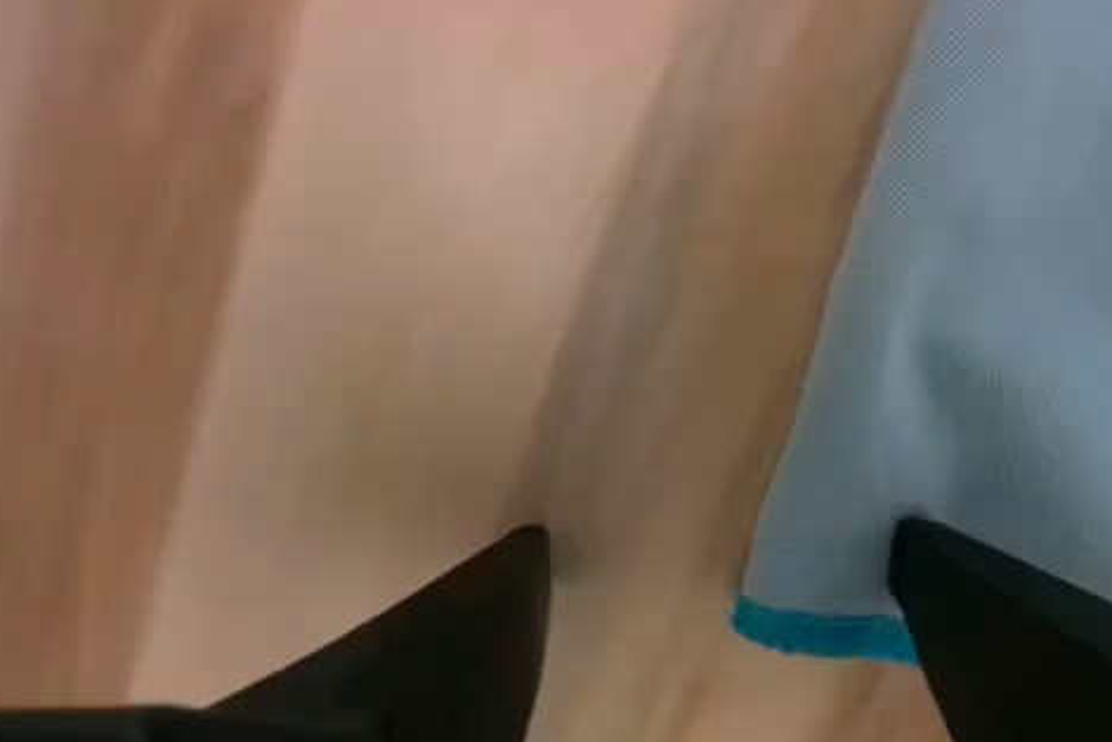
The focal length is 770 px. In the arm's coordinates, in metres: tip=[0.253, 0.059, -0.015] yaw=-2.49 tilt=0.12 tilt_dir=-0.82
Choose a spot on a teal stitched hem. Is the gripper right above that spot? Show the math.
Teal stitched hem: pixel (829, 636)
Spot straight below the gripper: (722, 558)
Offset right in the picture ≈ 0.016 m
Offset up in the picture ≈ -0.011 m
Picture right, in the arm's axes = (cos(yaw), sin(yaw)) = (cos(-2.49), sin(-2.49)) = (-0.795, -0.606)
Picture up, in the arm's axes = (-sin(yaw), cos(yaw)) = (0.606, -0.795)
Move = offset right × picture right + offset up × picture up = 0.016 × (-0.795, -0.606) + (-0.011) × (0.606, -0.795) = (-0.019, -0.001) m
New position = tip + move = (0.253, 0.059) + (-0.019, -0.001) = (0.234, 0.058) m
Length of the move = √((-0.019)² + (-0.001)²) = 0.019 m
Lined up (within 0.02 m)? 0.019 < 0.02, so yes
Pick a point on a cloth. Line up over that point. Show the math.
Cloth: pixel (1103, 391)
Spot straight below the gripper: (722, 558)
Offset right in the picture ≈ 0.050 m
Offset up in the picture ≈ 0.025 m
Picture right, in the arm's axes = (cos(yaw), sin(yaw)) = (cos(-2.49), sin(-2.49)) = (-0.795, -0.606)
Picture up, in the arm's axes = (-sin(yaw), cos(yaw)) = (0.606, -0.795)
Move = offset right × picture right + offset up × picture up = 0.050 × (-0.795, -0.606) + 0.025 × (0.606, -0.795) = (-0.025, -0.050) m
New position = tip + move = (0.253, 0.059) + (-0.025, -0.050) = (0.228, 0.009) m
Length of the move = √((-0.025)² + (-0.050)²) = 0.056 m
Lined up before moving (within 0.02 m)? 0.056 ≥ 0.02, so no
